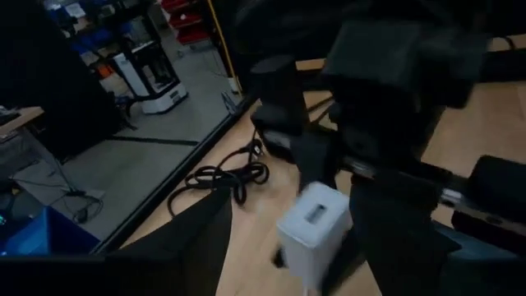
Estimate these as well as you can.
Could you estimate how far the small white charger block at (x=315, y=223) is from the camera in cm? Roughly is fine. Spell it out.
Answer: Thirteen centimetres.
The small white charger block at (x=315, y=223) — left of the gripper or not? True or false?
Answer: False.
